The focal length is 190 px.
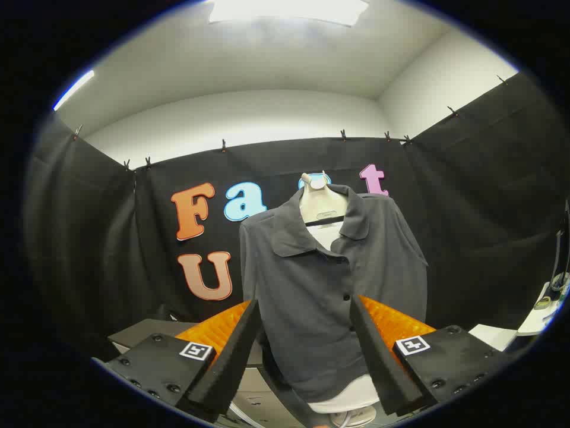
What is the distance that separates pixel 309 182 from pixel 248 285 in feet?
1.029

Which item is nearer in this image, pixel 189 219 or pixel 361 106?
pixel 189 219

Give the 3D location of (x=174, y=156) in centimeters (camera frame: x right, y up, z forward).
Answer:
(-94.0, 56.1, 138.1)

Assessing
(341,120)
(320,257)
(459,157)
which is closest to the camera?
(320,257)

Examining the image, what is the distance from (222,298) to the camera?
3.292 ft

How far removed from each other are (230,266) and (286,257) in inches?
29.35

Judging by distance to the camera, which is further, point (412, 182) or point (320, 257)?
point (412, 182)

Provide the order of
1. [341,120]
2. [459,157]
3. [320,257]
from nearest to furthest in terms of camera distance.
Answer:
[320,257] < [459,157] < [341,120]

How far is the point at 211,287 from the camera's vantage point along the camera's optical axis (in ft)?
3.329

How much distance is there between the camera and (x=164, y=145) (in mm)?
1433

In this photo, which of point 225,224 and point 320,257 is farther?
point 225,224

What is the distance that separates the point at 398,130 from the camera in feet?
5.489

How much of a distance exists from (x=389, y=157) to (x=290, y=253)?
4.114 ft

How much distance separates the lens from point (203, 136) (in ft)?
4.892

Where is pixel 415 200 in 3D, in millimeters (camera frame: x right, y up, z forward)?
(904, 118, 1138)

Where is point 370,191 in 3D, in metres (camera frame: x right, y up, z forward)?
(0.531, 0.169, 1.123)

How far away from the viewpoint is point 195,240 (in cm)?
106.0

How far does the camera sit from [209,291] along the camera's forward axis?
1.009 m

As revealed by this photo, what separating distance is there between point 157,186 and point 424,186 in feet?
6.225

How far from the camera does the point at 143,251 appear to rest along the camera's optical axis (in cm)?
100.4

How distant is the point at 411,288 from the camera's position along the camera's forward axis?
0.364m

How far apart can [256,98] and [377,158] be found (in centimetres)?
141.1

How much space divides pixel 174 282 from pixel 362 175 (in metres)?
1.444
